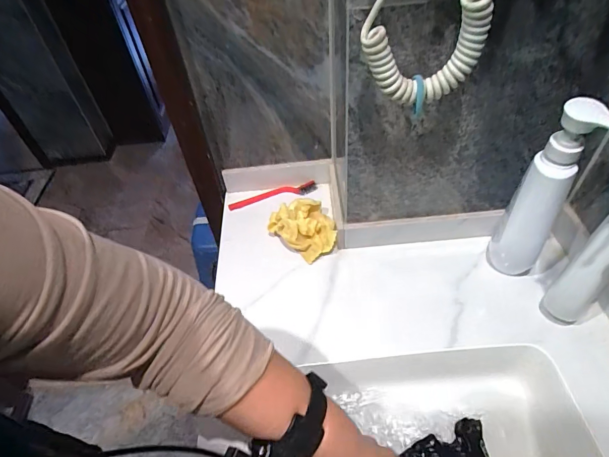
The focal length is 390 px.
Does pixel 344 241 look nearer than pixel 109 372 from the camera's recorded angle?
No

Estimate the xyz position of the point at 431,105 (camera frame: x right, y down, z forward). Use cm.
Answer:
(14.9, -14.5, 45.8)

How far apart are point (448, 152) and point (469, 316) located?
224 millimetres

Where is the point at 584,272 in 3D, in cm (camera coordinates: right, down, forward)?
(31.8, 5.0, 44.4)

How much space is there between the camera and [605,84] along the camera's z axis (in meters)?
0.459

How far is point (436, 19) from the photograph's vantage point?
408mm

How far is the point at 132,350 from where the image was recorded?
299 millimetres

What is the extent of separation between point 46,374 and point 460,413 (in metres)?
0.481

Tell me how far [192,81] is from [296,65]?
15.8 cm

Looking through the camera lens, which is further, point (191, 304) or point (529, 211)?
point (529, 211)

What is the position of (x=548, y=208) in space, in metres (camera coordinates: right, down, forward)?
(0.299, -0.024, 0.479)

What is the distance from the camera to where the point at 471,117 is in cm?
48.3

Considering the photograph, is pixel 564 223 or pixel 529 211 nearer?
pixel 529 211

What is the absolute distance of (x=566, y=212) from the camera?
578 mm

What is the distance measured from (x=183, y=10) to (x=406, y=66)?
0.982ft

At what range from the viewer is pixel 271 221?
656 millimetres

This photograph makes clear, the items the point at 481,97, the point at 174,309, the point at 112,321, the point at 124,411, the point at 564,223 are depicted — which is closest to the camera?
the point at 112,321

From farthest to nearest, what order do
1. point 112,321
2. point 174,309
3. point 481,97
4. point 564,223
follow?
point 564,223 > point 481,97 > point 174,309 > point 112,321

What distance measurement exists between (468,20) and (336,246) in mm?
366

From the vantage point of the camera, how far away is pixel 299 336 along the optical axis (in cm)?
52.6

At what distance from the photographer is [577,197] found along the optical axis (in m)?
0.573

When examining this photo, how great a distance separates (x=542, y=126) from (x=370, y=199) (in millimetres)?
233

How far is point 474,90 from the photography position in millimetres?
457
